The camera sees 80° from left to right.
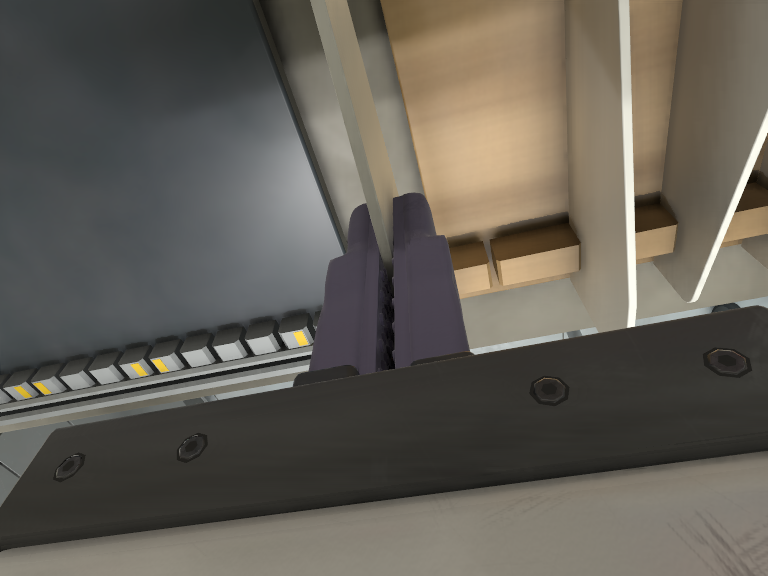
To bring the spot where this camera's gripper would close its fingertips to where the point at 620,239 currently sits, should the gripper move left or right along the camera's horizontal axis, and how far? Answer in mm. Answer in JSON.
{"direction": "right", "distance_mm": 80}

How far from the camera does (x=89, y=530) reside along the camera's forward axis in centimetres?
6.0

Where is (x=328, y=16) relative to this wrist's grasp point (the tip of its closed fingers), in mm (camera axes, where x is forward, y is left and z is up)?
(-54, 15, 36)

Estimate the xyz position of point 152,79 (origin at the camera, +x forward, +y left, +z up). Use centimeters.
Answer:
(18.3, 9.2, 8.3)

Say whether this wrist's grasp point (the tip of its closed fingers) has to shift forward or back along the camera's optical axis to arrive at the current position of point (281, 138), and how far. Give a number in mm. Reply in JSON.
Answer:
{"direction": "forward", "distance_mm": 46}

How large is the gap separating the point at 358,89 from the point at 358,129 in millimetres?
20

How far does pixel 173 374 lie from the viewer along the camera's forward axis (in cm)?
26.6

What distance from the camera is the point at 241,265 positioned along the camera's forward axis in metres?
0.237

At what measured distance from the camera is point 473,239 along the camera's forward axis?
0.232 m

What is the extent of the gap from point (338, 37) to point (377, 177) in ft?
0.110

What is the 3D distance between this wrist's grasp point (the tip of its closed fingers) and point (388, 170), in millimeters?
18

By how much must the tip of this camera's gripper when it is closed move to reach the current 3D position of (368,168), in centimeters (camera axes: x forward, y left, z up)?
(-4.1, 0.7, 0.8)

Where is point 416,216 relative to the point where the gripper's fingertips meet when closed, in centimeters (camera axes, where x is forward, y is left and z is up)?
(-2.1, -0.6, -0.1)

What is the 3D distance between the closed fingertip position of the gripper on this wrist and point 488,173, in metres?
0.080

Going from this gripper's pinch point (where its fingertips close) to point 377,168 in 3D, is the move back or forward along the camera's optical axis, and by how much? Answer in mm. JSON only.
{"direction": "back", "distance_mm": 26}

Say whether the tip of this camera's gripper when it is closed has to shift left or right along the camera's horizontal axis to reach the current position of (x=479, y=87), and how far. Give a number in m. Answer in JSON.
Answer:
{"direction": "right", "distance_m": 0.036}

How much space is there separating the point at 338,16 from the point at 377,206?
4.6 cm

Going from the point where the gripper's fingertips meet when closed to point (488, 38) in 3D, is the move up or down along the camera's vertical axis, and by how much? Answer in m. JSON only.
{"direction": "up", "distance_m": 0.075}

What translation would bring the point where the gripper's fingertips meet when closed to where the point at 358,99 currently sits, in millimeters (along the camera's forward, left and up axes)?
(-36, 10, 27)

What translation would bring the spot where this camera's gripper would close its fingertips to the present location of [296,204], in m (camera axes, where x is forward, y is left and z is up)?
(0.065, 0.045, 0.018)
